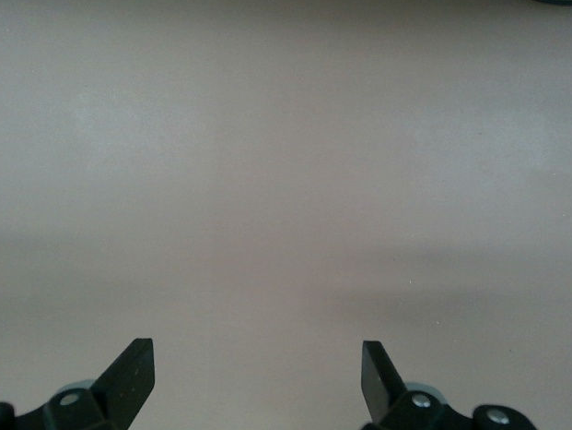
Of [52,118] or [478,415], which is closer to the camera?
[478,415]

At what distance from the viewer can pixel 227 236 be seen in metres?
0.527

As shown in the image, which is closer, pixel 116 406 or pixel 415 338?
pixel 116 406

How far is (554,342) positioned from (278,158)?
51.2 centimetres

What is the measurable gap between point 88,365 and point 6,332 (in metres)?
0.133

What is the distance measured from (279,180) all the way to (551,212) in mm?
409

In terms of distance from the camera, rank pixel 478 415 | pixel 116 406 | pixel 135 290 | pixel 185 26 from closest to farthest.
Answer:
1. pixel 478 415
2. pixel 116 406
3. pixel 185 26
4. pixel 135 290

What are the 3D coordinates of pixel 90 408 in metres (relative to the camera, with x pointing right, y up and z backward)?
(-0.058, -0.057, -0.104)

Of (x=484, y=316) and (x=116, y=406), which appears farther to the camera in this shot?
(x=484, y=316)

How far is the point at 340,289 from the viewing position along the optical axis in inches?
21.16

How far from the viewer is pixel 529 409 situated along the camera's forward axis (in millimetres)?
557

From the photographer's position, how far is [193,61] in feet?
1.643

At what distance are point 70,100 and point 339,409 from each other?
612 millimetres

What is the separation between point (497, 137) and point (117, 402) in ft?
1.868

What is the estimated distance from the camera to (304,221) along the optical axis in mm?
526

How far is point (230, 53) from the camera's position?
0.501 m

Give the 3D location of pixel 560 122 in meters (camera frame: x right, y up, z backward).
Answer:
(0.399, 0.135, -0.516)

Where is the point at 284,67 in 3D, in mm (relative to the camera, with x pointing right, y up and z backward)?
(-3, 207, -504)

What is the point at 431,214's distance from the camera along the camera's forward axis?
20.78 inches

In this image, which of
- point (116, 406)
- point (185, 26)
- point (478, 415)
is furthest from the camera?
point (185, 26)

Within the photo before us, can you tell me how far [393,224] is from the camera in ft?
1.735

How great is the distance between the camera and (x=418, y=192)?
52.4cm

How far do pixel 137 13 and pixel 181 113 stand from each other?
147 millimetres
